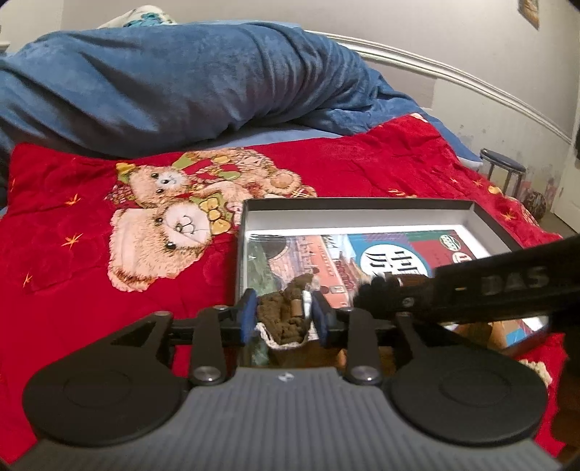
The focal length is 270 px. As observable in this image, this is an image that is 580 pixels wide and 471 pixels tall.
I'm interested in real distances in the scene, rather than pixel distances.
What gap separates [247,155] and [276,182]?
4.94 inches

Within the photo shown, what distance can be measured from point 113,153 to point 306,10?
96.4 cm

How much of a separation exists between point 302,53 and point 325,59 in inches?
3.02

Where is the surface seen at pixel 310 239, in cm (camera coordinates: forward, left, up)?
(28.1, -2.4, -0.9)

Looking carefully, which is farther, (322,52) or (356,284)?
(322,52)

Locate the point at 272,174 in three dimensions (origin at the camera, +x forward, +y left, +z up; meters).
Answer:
(0.432, 0.023, 0.092)

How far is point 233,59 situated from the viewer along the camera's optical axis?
0.457 metres

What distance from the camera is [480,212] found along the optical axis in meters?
0.305

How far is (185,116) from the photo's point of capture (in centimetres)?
47.1

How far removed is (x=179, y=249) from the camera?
0.267 m

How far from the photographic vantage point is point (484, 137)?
1.260 m

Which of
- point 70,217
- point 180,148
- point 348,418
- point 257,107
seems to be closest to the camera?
point 348,418

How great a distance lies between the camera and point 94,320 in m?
0.172

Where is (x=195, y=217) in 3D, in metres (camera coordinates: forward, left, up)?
(0.314, 0.110, 0.016)

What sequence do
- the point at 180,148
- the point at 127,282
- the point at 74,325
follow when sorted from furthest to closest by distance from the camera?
the point at 180,148, the point at 127,282, the point at 74,325

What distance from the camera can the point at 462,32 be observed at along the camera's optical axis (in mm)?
901

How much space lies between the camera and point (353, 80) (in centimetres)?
67.8

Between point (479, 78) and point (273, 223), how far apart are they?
158.7 cm

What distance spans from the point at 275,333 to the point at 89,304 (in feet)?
0.570

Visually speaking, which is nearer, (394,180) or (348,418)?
(348,418)

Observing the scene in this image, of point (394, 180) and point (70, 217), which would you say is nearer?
point (70, 217)

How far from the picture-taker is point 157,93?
16.36 inches

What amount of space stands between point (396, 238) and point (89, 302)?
32.1cm
